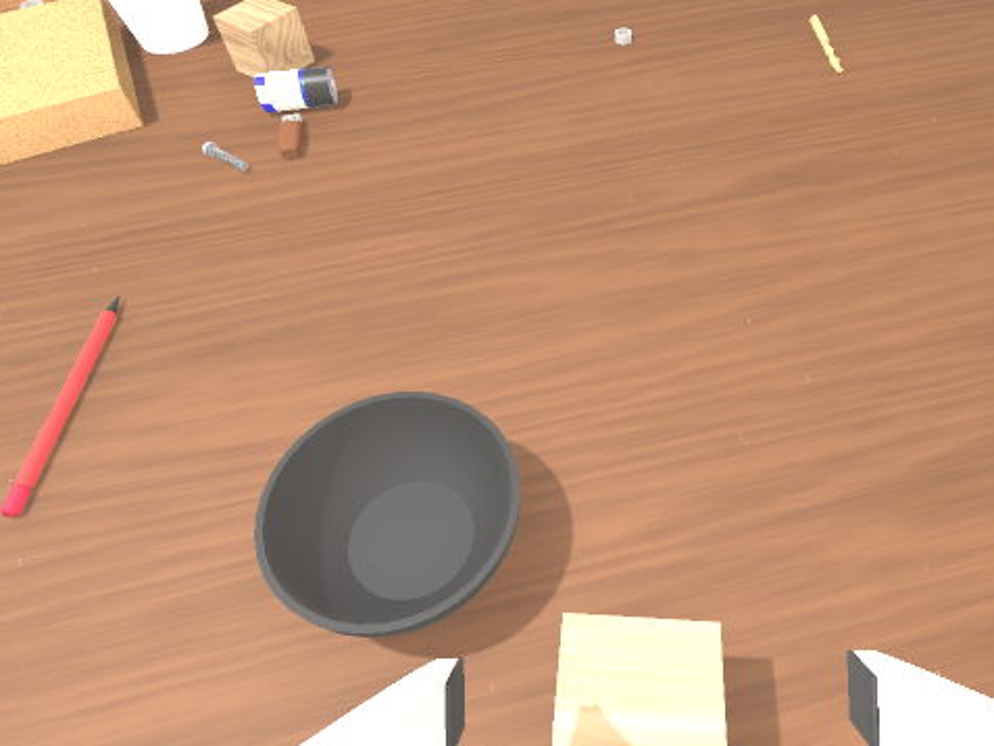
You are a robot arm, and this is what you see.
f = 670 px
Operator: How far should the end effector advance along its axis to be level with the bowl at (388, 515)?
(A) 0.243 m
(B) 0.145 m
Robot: B
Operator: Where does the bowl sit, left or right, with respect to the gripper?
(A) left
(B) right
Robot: A
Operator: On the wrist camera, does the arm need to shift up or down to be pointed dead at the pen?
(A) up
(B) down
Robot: A
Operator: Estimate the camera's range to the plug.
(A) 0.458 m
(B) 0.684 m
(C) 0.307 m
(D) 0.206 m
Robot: A
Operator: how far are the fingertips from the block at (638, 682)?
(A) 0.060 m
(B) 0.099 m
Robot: A
